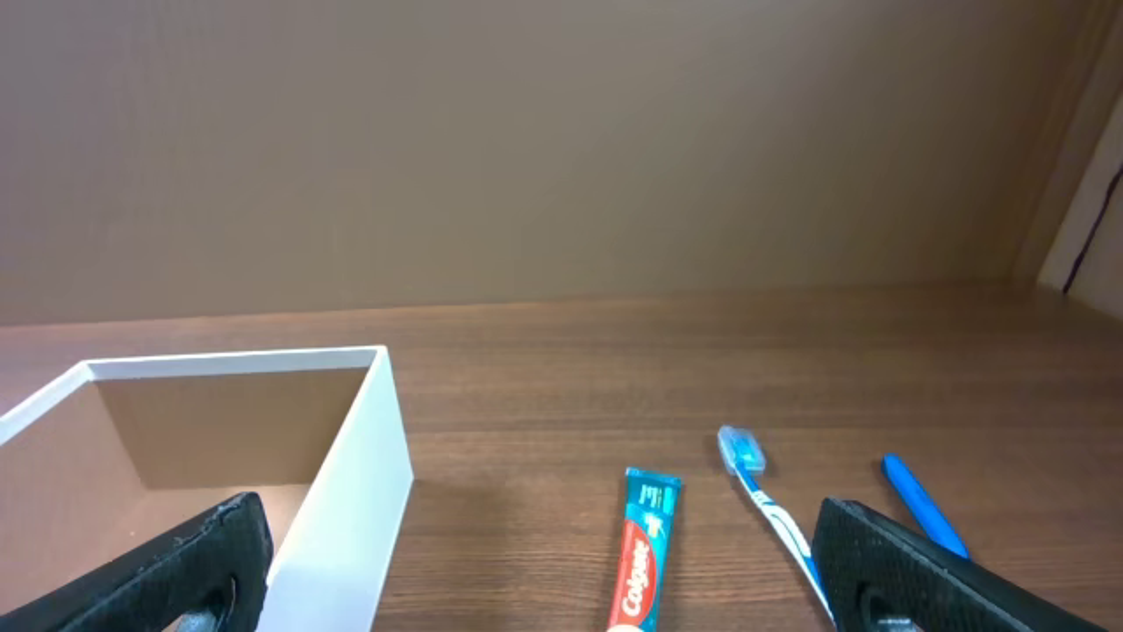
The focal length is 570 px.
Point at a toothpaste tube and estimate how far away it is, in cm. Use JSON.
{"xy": [653, 488], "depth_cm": 34.8}
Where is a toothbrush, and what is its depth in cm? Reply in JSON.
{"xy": [743, 455], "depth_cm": 37.2}
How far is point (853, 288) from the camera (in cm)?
62.6
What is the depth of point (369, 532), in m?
0.295
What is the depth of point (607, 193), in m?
0.582
